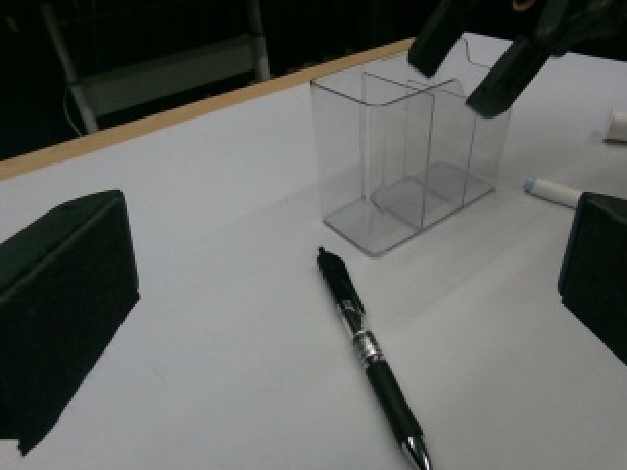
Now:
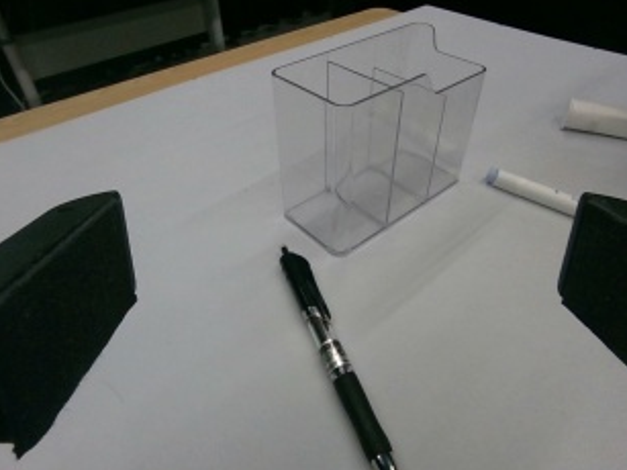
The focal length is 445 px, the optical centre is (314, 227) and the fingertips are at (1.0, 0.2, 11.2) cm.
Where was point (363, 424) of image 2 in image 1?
[394, 409]
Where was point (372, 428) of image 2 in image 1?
[403, 412]
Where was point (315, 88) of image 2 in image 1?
[351, 93]
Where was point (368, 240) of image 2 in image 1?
[403, 243]
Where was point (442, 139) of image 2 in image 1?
[475, 149]
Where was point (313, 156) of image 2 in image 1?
[349, 160]
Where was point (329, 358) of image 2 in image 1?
[362, 348]
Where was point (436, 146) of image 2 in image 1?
[469, 155]
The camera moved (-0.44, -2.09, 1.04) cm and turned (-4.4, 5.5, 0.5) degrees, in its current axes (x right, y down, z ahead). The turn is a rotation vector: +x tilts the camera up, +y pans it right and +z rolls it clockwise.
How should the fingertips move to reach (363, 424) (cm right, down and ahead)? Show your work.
Match in image 1: (394, 409)
Lens distortion: small
With the camera's turn undone = (394, 409) rotated by (4.4, -5.5, -0.5) degrees = (350, 368)
Shift in y = 368 - 424 = -56 px
Pixels from centre = 368 - 227 = 141 px
Depth = (focal length * move down - pixels from centre * move ahead) / shift = (445 * (-2.09) - 141 * 1.04) / (-56) = (-930.05 - 146.64) / (-56) = -1076.69 / (-56) = 19.2 cm
Right of the camera = (x - centre x) * depth / focal length = (363 - 314) * 19.2 / 445 = 2.1 cm
Down from the camera = (y - centre y) * depth / focal length = (424 - 227) * 19.2 / 445 = 8.5 cm
Offset = (right, down, depth) - fingertips = (2.1, 8.5, 19.2) - (1.0, 0.2, 11.2) = (1.1, 8.3, 8.0) cm
Would closing now pinch that exact spot? no
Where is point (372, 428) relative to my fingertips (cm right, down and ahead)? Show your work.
Match in image 1: (403, 412)
Lens distortion: small
With the camera's turn undone = (403, 412) rotated by (4.4, -5.5, -0.5) degrees = (359, 370)
Shift in y = 370 - 428 = -58 px
Pixels from centre = 370 - 227 = 143 px
Depth = (focal length * move down - pixels from centre * move ahead) / shift = (445 * (-2.09) - 143 * 1.04) / (-58) = (-930.05 - 148.72) / (-58) = -1078.77 / (-58) = 18.6 cm
Right of the camera = (x - centre x) * depth / focal length = (372 - 314) * 18.6 / 445 = 2.4 cm
Down from the camera = (y - centre y) * depth / focal length = (428 - 227) * 18.6 / 445 = 8.4 cm
Offset = (right, down, depth) - fingertips = (2.4, 8.4, 18.6) - (1.0, 0.2, 11.2) = (1.4, 8.2, 7.4) cm
Would closing now pinch that exact spot? no
